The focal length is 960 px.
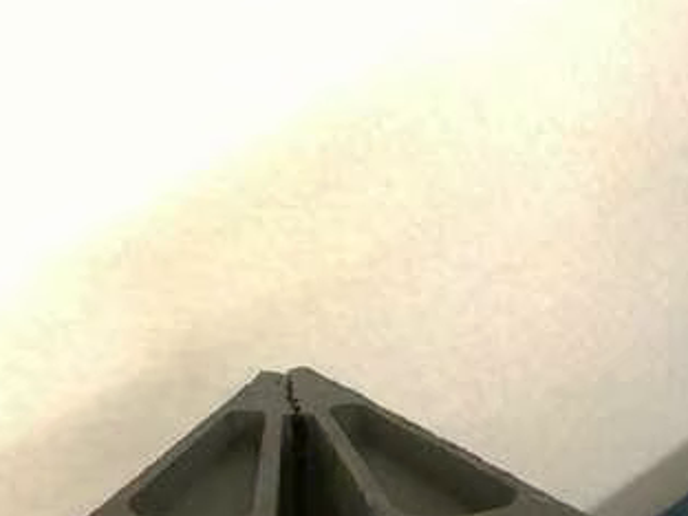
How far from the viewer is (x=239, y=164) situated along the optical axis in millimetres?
295

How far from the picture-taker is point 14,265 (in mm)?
278

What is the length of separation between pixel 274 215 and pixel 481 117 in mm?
74

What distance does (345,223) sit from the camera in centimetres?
29.7

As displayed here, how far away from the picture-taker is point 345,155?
301mm

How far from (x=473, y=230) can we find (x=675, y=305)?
0.220ft

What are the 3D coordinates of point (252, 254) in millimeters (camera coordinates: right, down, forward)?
(-29, -1, 291)

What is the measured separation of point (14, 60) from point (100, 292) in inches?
3.09

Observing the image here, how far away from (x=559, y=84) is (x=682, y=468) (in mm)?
124

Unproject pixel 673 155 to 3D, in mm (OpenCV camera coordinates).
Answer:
(104, -33, 319)

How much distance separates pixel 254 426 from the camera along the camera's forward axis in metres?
0.115

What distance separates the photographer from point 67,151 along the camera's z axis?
286 millimetres

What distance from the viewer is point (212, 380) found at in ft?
0.927

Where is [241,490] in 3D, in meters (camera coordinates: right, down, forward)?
(-0.011, 0.024, 0.098)

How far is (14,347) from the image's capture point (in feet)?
0.899

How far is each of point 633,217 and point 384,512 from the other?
0.240 meters

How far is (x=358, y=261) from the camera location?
0.972ft

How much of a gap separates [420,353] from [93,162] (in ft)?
0.379
